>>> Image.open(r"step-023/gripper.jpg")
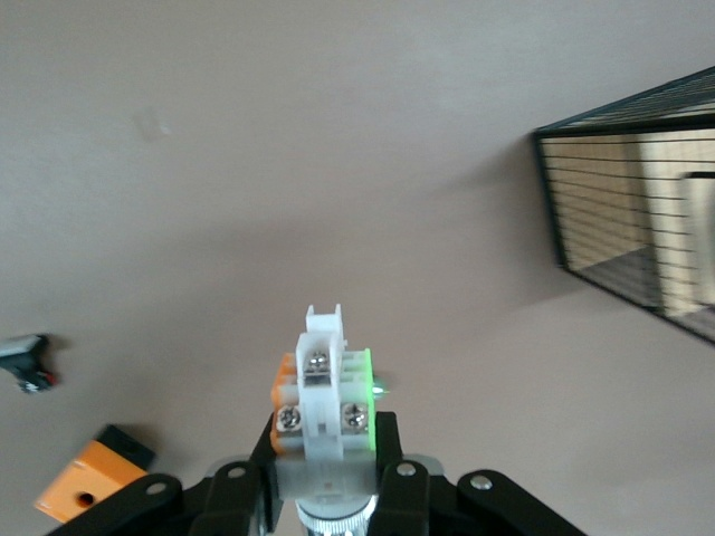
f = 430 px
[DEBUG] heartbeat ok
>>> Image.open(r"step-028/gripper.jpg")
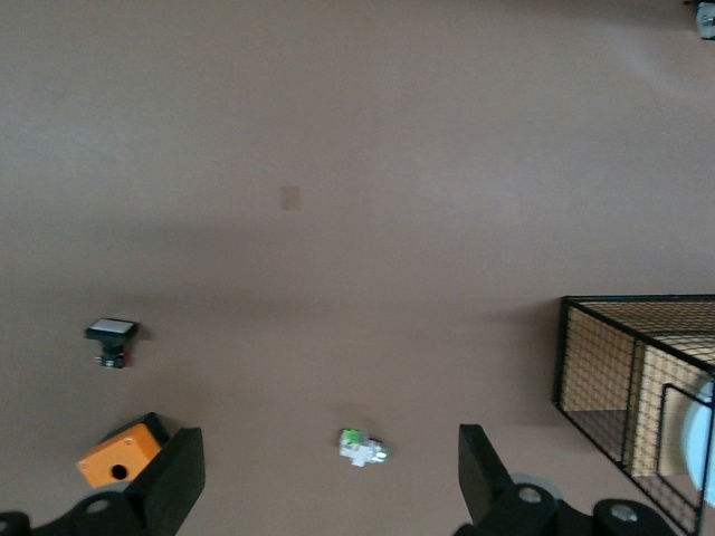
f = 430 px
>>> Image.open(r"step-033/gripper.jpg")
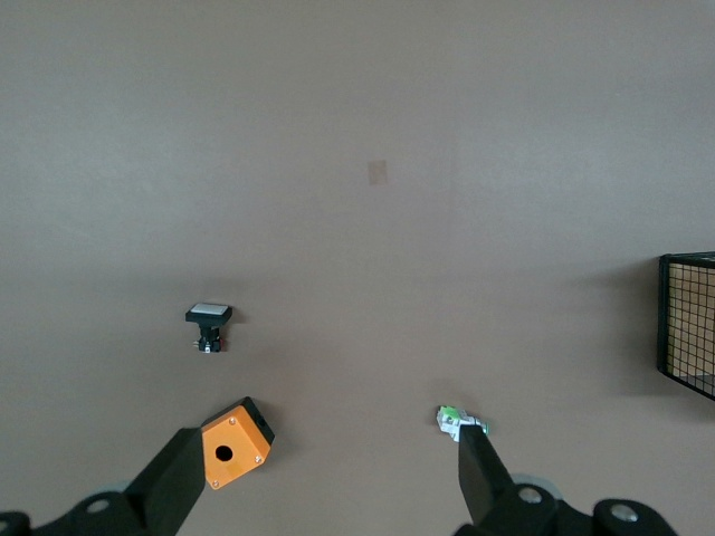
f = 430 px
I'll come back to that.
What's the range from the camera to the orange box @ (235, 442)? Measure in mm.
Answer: 531
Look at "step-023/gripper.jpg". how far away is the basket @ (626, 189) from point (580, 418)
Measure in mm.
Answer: 331
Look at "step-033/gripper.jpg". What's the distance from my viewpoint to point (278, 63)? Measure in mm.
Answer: 532
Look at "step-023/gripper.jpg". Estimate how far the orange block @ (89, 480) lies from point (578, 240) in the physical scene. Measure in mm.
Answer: 570
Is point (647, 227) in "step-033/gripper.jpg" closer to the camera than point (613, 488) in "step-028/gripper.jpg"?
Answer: Yep
